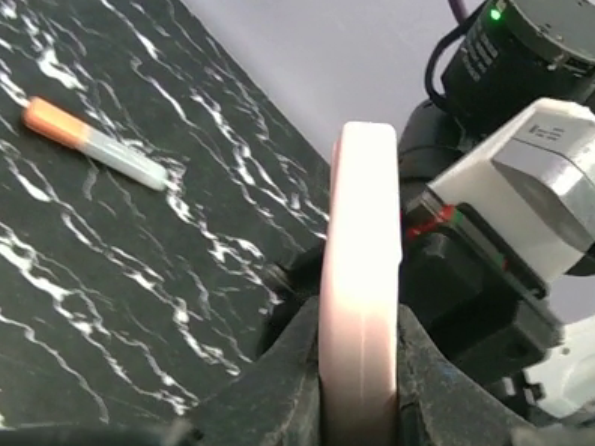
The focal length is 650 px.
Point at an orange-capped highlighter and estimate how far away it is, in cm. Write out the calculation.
Position in the image: (47, 119)
Endpoints: (25, 108), (168, 179)
Apparent size = sqrt((168 - 25)**2 + (179 - 108)**2) = 160 px
Physical size ~ 12.0 cm
Depth = focal length * physical size / apparent size = 650 * 12.0 / 160 = 48.8 cm
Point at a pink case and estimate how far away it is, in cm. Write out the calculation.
Position in the image: (361, 247)
Endpoints: (318, 355), (396, 356)
Apparent size = sqrt((396 - 318)**2 + (356 - 355)**2) = 78 px
Physical size ~ 1.2 cm
Depth = focal length * physical size / apparent size = 650 * 1.2 / 78 = 10.0 cm
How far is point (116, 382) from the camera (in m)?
0.430
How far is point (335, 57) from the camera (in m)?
0.766
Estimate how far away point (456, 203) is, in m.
0.229
